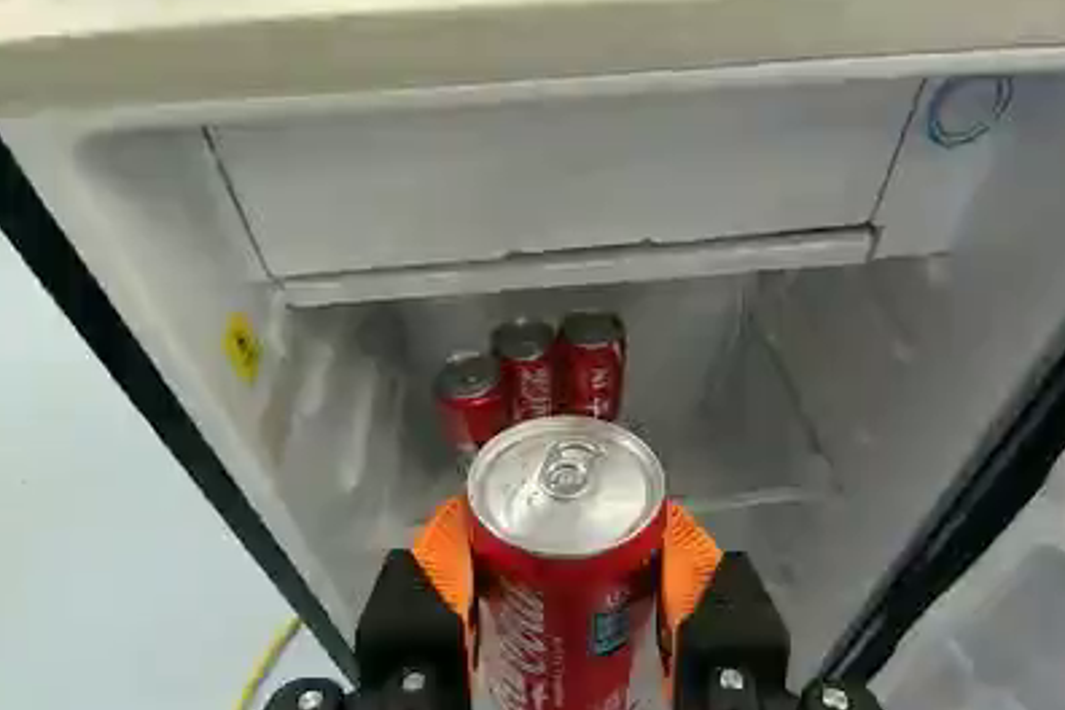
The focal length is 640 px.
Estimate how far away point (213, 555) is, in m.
0.979
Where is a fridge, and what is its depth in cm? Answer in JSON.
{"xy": [574, 22], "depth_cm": 19.0}
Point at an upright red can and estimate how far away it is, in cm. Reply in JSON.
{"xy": [568, 617], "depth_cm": 14.9}
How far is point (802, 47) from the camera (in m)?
0.202
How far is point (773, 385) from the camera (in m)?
0.659
